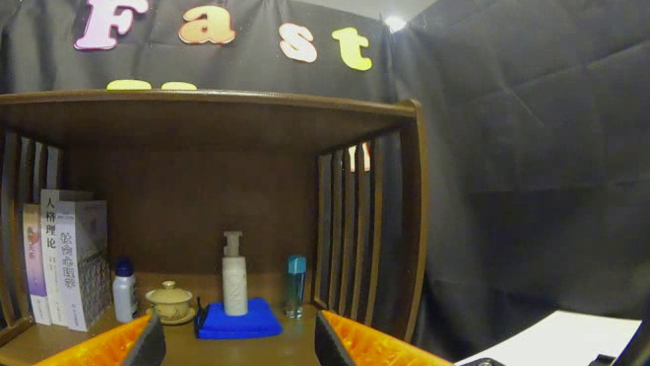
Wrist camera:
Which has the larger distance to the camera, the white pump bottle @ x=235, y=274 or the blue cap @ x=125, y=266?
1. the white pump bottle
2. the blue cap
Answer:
1
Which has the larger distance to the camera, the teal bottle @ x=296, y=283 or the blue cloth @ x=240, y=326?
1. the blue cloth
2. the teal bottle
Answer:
2
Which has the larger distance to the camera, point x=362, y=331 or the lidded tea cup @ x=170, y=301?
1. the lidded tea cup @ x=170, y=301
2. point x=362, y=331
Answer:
1
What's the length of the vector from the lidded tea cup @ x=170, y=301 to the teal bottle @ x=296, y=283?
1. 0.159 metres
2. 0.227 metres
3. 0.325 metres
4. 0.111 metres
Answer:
2
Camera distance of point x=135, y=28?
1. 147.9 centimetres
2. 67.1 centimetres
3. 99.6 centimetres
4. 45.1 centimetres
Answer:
3
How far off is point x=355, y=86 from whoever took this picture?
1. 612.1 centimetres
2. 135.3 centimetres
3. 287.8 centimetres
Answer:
2
